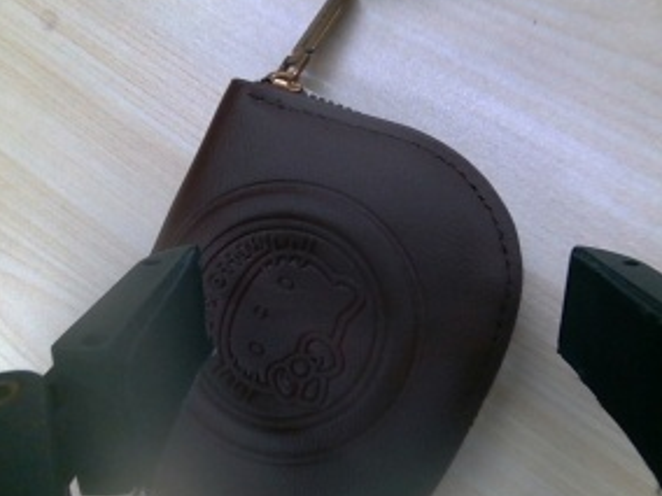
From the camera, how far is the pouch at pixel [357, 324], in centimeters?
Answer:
about 11.3 centimeters
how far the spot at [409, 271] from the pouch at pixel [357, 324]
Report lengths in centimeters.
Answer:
about 1.7 centimeters
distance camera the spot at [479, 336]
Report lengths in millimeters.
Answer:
about 109 millimeters
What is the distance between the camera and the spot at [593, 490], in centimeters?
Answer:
about 13.2 centimeters
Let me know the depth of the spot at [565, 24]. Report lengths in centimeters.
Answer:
about 12.6 centimeters
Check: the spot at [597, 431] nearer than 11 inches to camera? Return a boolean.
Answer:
true
